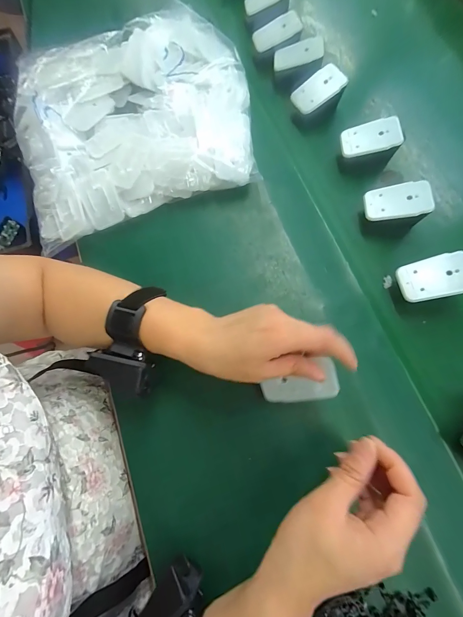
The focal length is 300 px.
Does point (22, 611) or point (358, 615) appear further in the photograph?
point (358, 615)

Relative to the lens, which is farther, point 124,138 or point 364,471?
point 124,138

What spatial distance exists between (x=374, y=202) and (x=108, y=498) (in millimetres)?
439

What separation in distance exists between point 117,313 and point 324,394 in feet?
0.664

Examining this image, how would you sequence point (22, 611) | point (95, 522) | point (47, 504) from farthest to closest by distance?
point (95, 522), point (47, 504), point (22, 611)

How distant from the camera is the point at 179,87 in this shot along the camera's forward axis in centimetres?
39.4

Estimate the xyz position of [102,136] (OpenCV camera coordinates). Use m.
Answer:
(-0.169, -0.225, 0.389)

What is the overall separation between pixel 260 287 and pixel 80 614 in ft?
1.174

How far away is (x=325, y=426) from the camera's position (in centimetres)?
29.7

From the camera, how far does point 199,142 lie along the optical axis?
0.350 meters

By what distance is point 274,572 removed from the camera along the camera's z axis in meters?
0.195

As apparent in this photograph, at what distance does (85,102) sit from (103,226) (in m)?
0.188

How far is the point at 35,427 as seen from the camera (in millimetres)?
222

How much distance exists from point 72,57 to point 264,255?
37.7cm

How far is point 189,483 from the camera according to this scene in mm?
288

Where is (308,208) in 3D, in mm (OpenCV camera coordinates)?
(96, -126, 372)

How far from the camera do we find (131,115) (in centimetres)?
40.3

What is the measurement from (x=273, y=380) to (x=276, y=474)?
9.1 cm

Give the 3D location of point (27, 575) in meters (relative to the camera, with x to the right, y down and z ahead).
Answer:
(-0.127, 0.166, 0.185)

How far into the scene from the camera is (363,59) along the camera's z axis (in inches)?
30.21

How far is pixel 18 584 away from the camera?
17.9 centimetres

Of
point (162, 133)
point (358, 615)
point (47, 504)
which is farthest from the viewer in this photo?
point (162, 133)

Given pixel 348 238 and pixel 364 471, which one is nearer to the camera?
pixel 364 471
